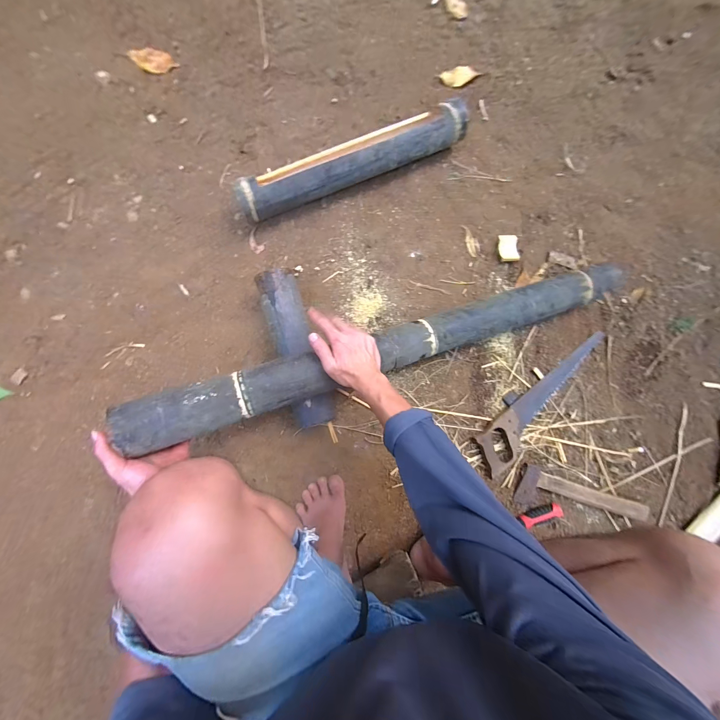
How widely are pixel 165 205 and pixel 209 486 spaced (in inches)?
25.53

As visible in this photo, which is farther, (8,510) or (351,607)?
(8,510)

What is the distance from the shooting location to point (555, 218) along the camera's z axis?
72.6 cm

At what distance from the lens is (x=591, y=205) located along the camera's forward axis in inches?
28.61

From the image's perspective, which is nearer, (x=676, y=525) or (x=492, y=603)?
(x=492, y=603)

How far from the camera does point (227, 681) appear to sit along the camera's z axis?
0.277 m

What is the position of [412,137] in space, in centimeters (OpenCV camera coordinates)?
(10.6, -45.0, 61.3)

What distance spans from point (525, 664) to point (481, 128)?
3.012 ft

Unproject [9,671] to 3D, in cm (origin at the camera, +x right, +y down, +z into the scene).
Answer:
(-71.6, 63.5, 61.8)

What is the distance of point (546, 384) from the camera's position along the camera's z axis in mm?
702

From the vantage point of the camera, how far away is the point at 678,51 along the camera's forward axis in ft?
2.546

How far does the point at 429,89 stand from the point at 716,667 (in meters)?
1.005

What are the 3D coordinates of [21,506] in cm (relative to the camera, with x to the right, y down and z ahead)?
(-69.2, 29.9, 61.9)

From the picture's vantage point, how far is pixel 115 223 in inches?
24.77

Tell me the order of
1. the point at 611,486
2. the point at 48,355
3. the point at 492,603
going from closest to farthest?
the point at 492,603
the point at 48,355
the point at 611,486

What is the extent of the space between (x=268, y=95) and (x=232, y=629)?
0.912 meters

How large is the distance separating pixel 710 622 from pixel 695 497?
0.585m

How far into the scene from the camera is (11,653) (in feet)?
2.030

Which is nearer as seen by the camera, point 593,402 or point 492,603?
point 492,603

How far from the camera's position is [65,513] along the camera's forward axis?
0.623 metres

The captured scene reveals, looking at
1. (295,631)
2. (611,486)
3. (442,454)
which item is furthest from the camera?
(611,486)

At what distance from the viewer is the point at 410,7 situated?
695 millimetres

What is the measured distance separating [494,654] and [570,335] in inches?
27.31
